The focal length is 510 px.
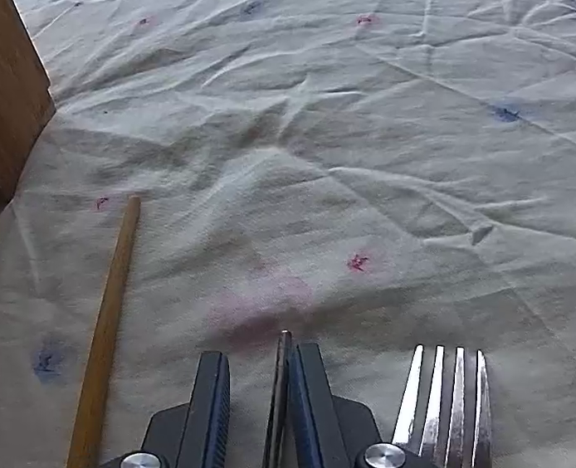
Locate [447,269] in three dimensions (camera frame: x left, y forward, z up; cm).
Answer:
(-4.4, 13.7, -1.0)

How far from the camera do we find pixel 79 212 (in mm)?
170

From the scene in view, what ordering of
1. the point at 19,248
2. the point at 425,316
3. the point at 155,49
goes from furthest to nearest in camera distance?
the point at 155,49, the point at 19,248, the point at 425,316

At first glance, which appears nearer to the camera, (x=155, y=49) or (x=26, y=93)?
(x=26, y=93)

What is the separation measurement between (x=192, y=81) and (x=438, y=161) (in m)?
0.11

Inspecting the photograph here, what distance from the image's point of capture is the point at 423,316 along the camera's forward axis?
0.426 feet

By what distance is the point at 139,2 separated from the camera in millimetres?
261

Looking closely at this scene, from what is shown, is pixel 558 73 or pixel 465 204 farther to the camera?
pixel 558 73

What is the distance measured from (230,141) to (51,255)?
0.245 feet

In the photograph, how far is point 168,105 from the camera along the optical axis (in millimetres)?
197

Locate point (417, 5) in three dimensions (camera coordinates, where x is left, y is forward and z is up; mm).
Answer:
(-62, 217, 106)

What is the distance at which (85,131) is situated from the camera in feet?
0.65

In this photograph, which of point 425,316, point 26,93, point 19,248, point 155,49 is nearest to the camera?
point 425,316

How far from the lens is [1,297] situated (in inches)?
6.03

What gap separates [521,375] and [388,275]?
46 millimetres

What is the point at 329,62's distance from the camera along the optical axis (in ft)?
0.65

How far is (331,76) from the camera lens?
0.19 meters

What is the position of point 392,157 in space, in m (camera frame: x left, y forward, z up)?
(-0.034, 0.164, 0.025)

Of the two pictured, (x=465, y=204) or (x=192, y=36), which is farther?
(x=192, y=36)

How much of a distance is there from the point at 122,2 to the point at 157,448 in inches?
10.30

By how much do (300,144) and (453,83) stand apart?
2.55 inches

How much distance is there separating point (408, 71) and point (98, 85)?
0.14 metres

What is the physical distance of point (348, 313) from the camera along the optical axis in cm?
13.4
